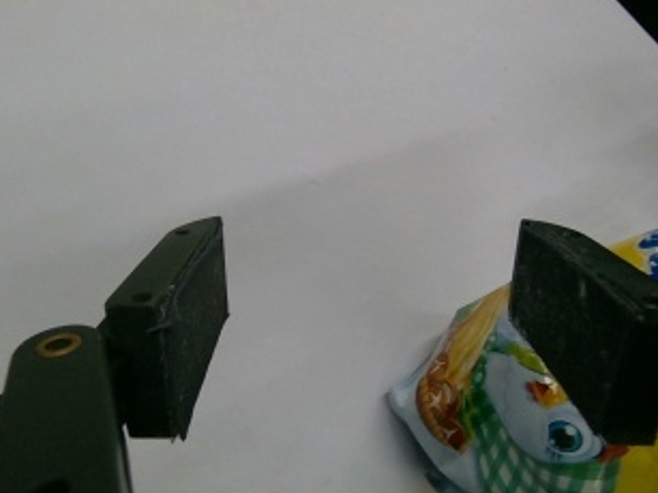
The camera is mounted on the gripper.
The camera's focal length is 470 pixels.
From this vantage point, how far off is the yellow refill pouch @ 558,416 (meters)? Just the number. 0.129
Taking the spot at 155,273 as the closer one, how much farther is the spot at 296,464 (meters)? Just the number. 0.113
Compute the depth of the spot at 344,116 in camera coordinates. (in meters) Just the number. 0.301
